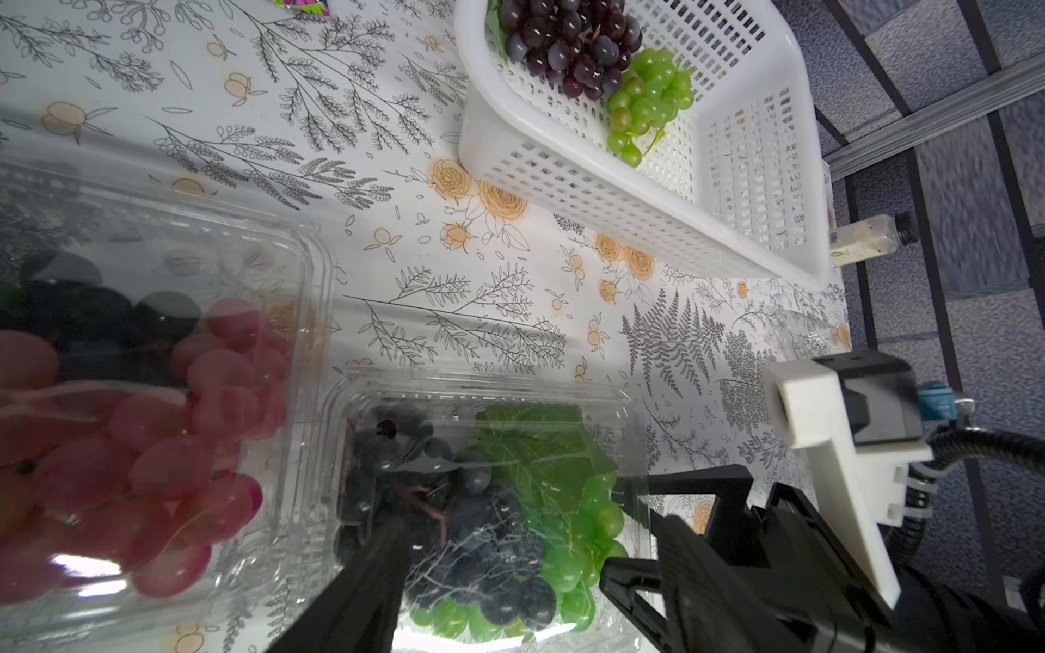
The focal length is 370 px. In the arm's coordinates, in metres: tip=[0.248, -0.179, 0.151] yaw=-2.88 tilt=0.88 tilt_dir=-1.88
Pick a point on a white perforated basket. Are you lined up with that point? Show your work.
White perforated basket: pixel (724, 191)
Where the gripper would land, going straight down: (433, 488)
Offset right in the picture ≈ 0.307 m
Offset up in the picture ≈ 0.245 m
Picture right, in the arm's axes = (cos(yaw), sin(yaw)) = (cos(-2.88), sin(-2.88)) = (-0.966, -0.259)
Picture up, in the arm's axes = (-sin(yaw), cos(yaw)) = (0.259, -0.966)
Move = offset right · picture right + offset up · picture up = 0.307 · (-0.966, -0.259) + 0.245 · (0.259, -0.966) = (-0.233, -0.316) m
Target = tip + move = (0.248, -0.179) + (-0.233, -0.316) = (0.015, -0.495) m
Length of the move = √((-0.233)² + (-0.316)²) = 0.393 m
Lined up (within 0.02 m)? 0.393 ≥ 0.02, so no
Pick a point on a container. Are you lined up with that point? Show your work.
Container: pixel (179, 468)
Where the gripper would land, going straight down: (433, 488)
Offset right in the picture ≈ -0.083 m
Offset up in the picture ≈ 0.013 m
Picture right, in the arm's axes = (cos(yaw), sin(yaw)) = (cos(-2.88), sin(-2.88)) = (-0.966, -0.259)
Picture up, in the arm's axes = (-sin(yaw), cos(yaw)) = (0.259, -0.966)
Move = offset right · picture right + offset up · picture up = -0.083 · (-0.966, -0.259) + 0.013 · (0.259, -0.966) = (0.084, 0.009) m
Target = tip + move = (0.248, -0.179) + (0.084, 0.009) = (0.332, -0.170) m
Length of the move = √(0.084² + 0.009²) = 0.084 m
Lined up (within 0.02 m)? 0.084 ≥ 0.02, so no
